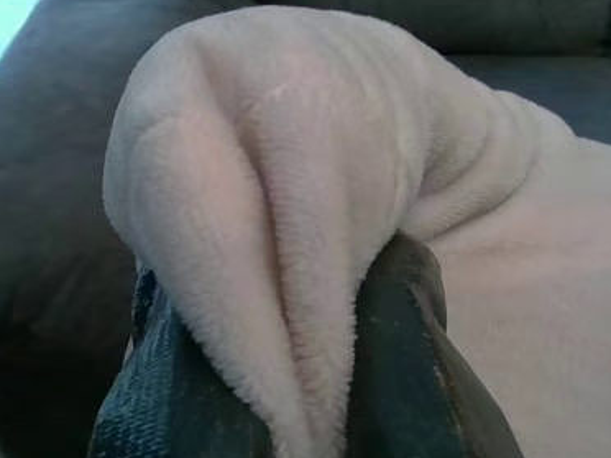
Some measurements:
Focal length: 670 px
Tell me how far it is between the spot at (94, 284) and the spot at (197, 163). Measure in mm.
roughly 309 mm
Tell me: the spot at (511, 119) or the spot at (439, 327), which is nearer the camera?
the spot at (439, 327)
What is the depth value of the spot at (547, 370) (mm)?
roughly 104 mm
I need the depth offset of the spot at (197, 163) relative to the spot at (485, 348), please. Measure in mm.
roughly -41 mm
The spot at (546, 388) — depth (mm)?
roughly 102 mm
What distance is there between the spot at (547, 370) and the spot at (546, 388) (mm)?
roughly 3 mm
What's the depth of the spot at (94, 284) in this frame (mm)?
roughly 351 mm
